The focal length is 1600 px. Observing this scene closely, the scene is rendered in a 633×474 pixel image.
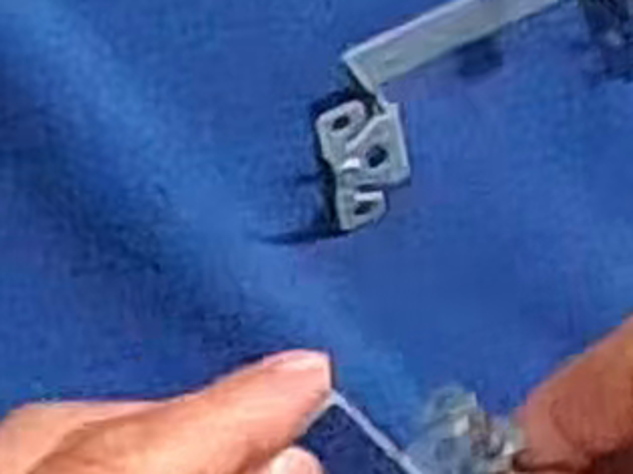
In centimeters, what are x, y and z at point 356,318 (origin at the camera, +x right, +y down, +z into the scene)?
(0.9, 1.7, 33.7)

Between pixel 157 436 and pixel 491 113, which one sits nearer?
pixel 157 436

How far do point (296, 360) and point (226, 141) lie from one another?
0.297ft

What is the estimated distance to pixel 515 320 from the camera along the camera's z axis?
0.341 m

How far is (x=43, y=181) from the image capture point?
34.8cm

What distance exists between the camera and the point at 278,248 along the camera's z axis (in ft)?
1.127

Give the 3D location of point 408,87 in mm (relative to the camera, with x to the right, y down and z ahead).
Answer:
(21, -33, 357)

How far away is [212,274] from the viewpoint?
341 millimetres

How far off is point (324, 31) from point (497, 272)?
0.219 feet

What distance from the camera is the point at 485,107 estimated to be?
35.8cm

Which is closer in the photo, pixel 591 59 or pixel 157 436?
pixel 157 436

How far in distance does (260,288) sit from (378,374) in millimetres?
32

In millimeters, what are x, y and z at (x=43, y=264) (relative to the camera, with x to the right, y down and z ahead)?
(-58, 6, 342)

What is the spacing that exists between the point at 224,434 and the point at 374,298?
89 millimetres

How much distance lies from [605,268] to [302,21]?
0.286ft

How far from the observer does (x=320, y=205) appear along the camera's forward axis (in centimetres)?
34.5

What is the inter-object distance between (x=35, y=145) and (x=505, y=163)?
10.4 centimetres

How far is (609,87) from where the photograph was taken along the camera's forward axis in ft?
1.185

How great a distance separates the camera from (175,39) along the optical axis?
357 mm

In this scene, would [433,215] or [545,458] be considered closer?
[545,458]

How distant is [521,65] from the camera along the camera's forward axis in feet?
1.187
